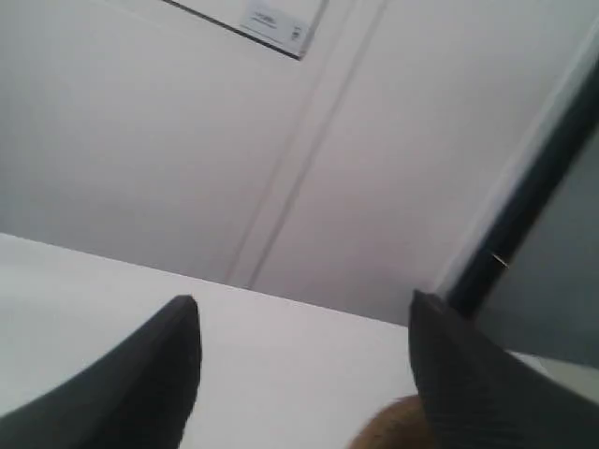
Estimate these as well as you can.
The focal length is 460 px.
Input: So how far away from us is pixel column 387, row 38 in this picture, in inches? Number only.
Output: 30.7
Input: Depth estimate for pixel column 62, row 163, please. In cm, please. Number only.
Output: 77.5
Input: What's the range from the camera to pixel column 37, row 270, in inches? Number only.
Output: 24.1
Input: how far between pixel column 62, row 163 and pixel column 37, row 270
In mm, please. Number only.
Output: 231
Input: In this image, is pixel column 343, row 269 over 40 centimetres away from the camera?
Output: Yes.
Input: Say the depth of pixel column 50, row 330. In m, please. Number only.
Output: 0.517
